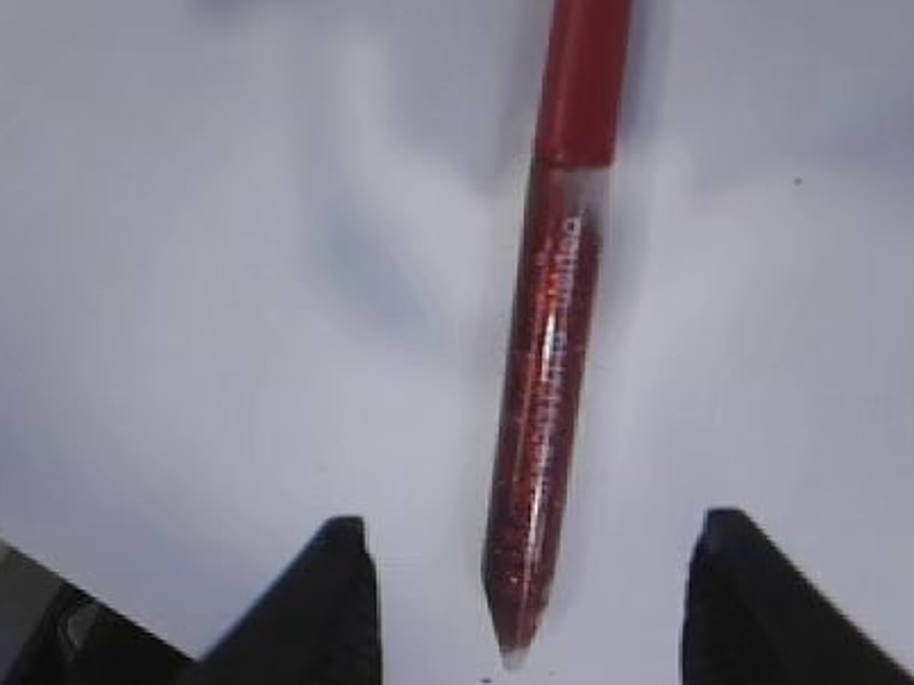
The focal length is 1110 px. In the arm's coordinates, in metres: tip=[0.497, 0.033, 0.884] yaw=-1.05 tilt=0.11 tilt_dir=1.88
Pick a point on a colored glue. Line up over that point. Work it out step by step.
Colored glue: at (554, 332)
Where the gripper would land: (565, 281)
Gap right in the picture ≈ -0.002 m
Gap up in the picture ≈ -0.009 m
Picture right, in the arm's axes = (cos(yaw), sin(yaw)) = (cos(-1.05), sin(-1.05)) = (0.498, -0.867)
Picture up, in the arm's axes = (-sin(yaw), cos(yaw)) = (0.867, 0.498)
Move = gap right × picture right + gap up × picture up = -0.002 × (0.498, -0.867) + (-0.009) × (0.867, 0.498) = (-0.009, -0.003) m
New position = tip + move = (0.497, 0.033) + (-0.009, -0.003) = (0.488, 0.030) m
Distance to move = √((-0.009)² + (-0.003)²) = 0.009 m
Lined up to begin with (within 0.02 m)? 0.009 < 0.02, so yes
